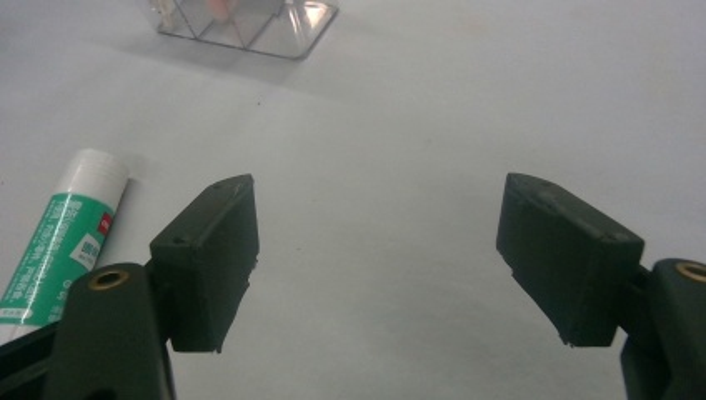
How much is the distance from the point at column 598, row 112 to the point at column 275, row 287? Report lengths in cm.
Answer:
approximately 17.7 cm
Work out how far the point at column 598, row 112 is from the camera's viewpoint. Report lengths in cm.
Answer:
approximately 17.9 cm
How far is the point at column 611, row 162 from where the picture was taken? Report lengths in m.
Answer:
approximately 0.164 m
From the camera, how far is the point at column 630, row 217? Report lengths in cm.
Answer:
approximately 15.0 cm
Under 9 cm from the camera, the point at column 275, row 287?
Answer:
no
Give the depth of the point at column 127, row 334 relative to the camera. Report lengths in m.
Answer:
approximately 0.054 m
